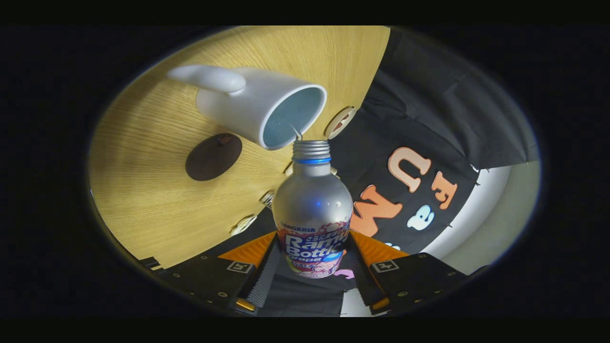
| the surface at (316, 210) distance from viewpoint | 10.1 centimeters. |
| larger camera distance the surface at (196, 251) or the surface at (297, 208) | The surface at (196, 251). |
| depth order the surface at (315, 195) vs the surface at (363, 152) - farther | The surface at (363, 152). |
